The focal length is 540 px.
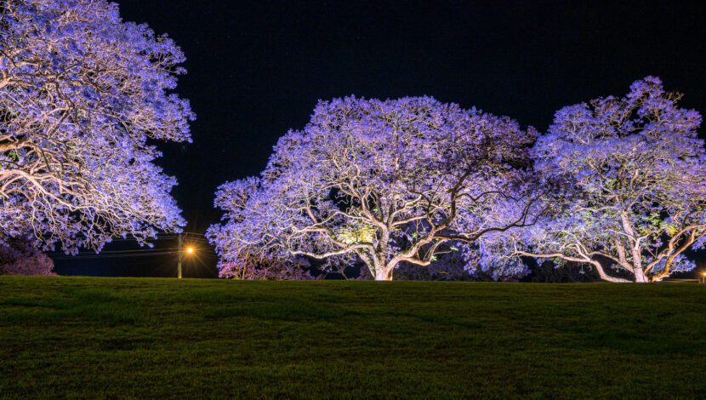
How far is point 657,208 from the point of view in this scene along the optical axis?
28391 mm

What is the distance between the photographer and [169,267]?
6950cm

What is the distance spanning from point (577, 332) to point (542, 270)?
41.6m

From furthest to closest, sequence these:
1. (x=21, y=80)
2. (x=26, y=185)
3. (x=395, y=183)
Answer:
1. (x=395, y=183)
2. (x=26, y=185)
3. (x=21, y=80)

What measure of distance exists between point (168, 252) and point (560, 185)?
174 feet

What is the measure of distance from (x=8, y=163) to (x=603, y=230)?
2657 cm

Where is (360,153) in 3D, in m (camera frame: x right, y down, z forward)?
(0.34, -2.19, 25.78)

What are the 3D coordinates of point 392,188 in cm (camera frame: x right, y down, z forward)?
(180, -52, 2484)

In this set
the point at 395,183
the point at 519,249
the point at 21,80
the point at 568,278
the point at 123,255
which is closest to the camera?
the point at 21,80

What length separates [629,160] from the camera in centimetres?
2753

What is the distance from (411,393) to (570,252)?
1114 inches

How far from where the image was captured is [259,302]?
12281 millimetres

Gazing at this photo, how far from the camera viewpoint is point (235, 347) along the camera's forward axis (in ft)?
27.7

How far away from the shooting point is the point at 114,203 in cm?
1762

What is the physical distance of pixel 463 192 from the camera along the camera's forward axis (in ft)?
82.9

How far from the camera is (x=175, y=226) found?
18.8 m

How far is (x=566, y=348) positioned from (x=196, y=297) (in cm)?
803

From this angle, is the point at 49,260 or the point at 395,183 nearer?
the point at 395,183

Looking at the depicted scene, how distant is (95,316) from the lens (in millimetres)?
10281

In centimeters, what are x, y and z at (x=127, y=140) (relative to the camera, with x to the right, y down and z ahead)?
(-685, -182, 1652)

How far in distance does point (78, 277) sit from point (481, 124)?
1671 cm

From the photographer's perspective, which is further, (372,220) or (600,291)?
(372,220)

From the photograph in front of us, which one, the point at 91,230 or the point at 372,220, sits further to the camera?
the point at 372,220
